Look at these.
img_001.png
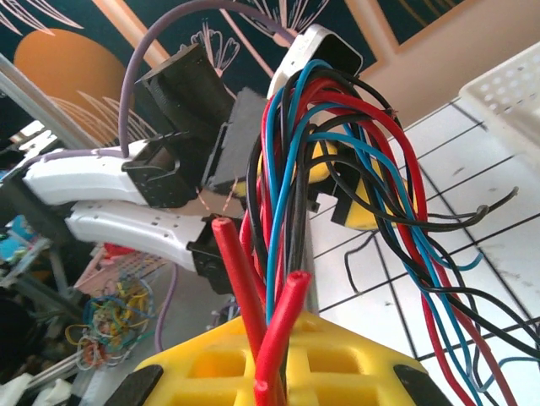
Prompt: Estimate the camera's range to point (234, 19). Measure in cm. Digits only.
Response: 58.3

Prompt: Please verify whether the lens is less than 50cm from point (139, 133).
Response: No.

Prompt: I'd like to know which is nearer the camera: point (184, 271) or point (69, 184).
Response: point (69, 184)

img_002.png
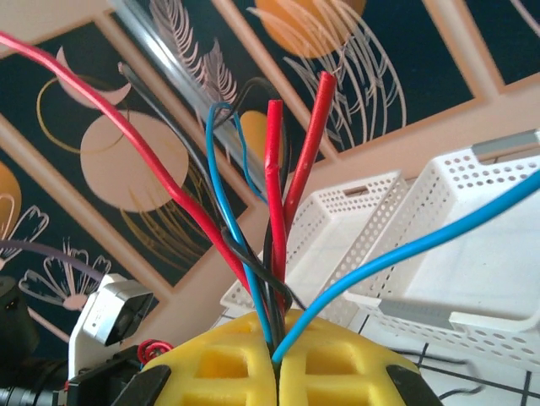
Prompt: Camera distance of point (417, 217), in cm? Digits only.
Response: 49.5

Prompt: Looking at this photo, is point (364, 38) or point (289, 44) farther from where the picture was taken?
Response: point (289, 44)

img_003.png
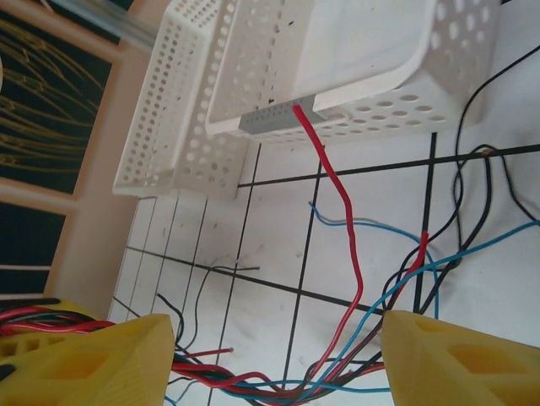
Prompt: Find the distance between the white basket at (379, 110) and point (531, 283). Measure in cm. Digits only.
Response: 11.7

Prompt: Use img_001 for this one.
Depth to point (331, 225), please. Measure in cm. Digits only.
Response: 54.1

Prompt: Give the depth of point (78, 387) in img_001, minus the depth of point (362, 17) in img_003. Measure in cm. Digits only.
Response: 40.1

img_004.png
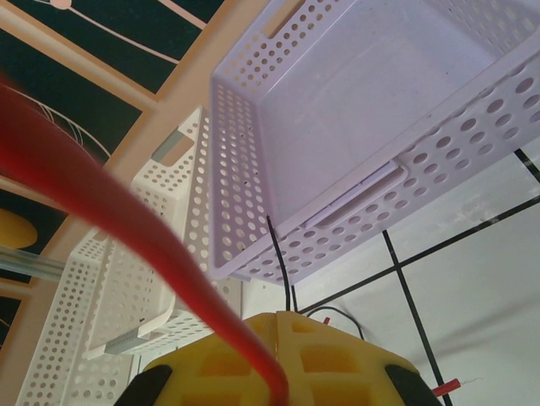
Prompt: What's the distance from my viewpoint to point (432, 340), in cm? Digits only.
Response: 20.2

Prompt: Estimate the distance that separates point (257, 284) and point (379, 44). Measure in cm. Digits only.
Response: 28.0

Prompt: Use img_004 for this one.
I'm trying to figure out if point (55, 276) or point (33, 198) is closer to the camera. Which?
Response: point (33, 198)

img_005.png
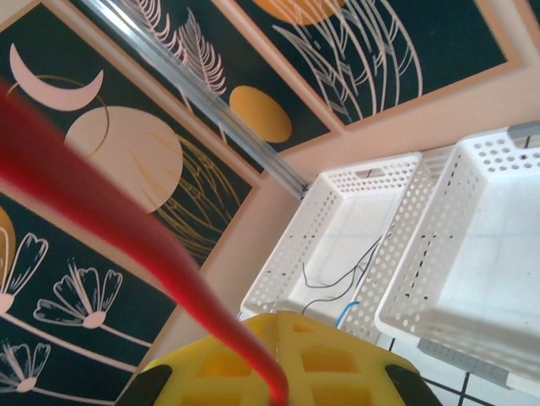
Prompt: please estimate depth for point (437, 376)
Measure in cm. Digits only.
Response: 37.5

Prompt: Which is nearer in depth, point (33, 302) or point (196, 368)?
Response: point (196, 368)

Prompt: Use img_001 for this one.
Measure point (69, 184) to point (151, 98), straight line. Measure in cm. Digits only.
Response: 20.5

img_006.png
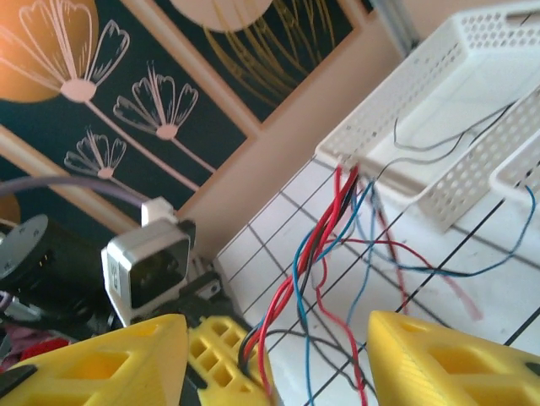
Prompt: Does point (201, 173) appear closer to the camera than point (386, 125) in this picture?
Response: No.

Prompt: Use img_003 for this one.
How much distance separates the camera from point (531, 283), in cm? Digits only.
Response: 15.9

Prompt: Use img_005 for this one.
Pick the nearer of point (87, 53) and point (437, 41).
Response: point (437, 41)

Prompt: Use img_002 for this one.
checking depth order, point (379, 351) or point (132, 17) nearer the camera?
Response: point (379, 351)

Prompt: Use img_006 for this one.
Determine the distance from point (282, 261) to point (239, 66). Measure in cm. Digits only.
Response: 41.5

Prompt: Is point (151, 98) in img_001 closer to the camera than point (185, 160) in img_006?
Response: Yes.

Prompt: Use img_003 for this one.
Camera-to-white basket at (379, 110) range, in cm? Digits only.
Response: 19.5

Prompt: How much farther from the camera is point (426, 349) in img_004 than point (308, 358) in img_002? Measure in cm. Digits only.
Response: 13.3

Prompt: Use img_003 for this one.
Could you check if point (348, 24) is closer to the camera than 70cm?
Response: Yes.

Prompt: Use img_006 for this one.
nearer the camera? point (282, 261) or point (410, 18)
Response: point (282, 261)

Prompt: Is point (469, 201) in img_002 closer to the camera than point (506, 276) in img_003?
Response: No.

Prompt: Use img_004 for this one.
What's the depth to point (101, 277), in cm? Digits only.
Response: 50.2

